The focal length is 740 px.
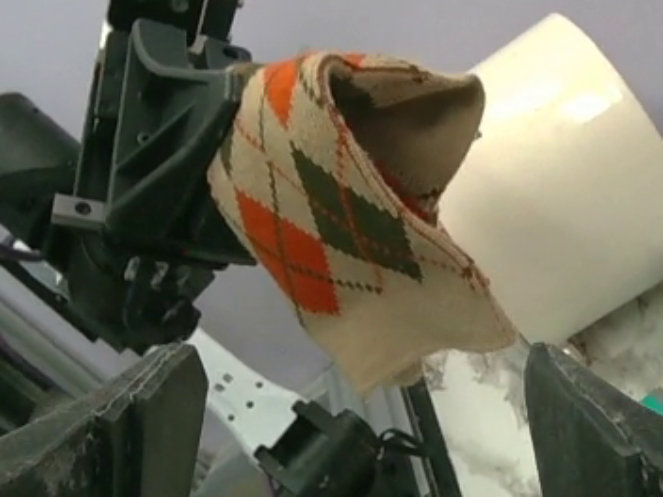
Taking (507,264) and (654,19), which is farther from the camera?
(654,19)

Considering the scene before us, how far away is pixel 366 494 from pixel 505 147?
0.300m

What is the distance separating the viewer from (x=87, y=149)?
1.004 ft

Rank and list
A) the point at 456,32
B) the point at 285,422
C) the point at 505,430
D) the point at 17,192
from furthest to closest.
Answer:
the point at 456,32, the point at 505,430, the point at 285,422, the point at 17,192

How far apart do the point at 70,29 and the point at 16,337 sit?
0.340 m

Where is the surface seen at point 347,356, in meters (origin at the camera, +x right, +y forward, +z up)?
(0.006, 0.256, -0.038)

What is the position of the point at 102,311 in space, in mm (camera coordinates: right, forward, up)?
(-113, 376, -32)

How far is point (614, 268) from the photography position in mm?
560

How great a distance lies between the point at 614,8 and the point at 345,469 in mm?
549

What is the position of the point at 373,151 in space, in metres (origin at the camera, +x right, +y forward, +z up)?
(0.013, 0.231, 0.030)

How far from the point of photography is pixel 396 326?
245mm

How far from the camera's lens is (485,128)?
1.795 feet

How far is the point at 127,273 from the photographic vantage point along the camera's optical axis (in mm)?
344

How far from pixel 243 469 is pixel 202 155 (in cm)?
71.7

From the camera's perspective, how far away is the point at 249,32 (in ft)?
2.441

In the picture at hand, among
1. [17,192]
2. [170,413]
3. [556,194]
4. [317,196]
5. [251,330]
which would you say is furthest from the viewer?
[251,330]

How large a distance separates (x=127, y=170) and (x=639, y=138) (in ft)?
1.234

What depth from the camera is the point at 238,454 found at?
91.9 centimetres

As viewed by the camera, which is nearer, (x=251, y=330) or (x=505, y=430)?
(x=505, y=430)

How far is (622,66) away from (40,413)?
2.603m

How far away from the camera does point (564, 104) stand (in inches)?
20.68

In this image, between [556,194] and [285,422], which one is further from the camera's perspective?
[285,422]

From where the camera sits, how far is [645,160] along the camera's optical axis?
0.513 meters
